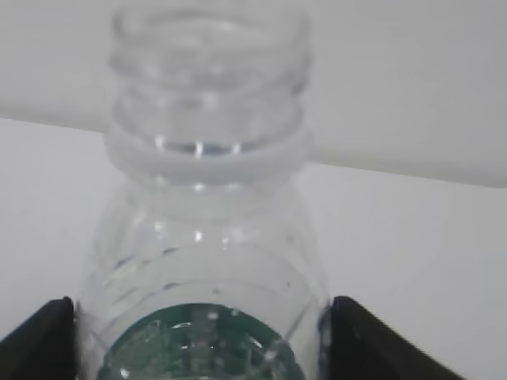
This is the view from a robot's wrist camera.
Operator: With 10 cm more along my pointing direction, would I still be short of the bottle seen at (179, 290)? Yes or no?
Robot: Yes.
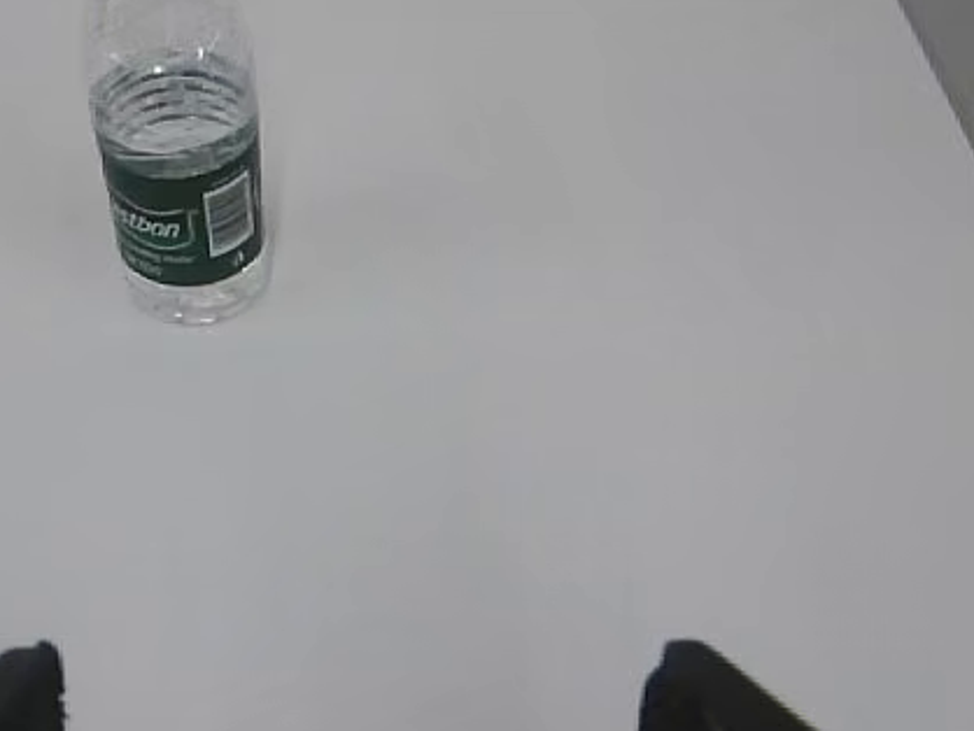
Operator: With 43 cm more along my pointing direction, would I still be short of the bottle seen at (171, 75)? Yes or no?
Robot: No.
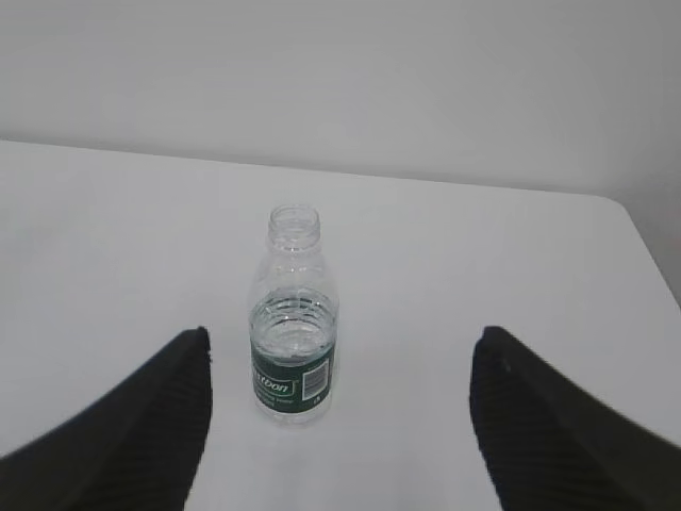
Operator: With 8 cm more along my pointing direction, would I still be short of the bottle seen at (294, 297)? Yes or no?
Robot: Yes.
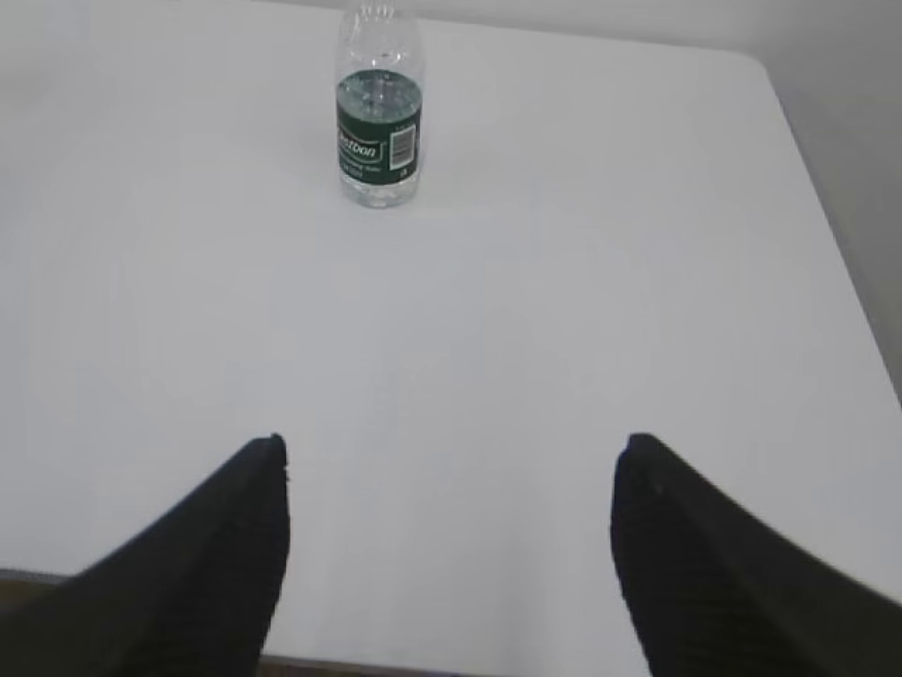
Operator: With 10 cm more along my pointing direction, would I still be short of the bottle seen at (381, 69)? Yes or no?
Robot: Yes.
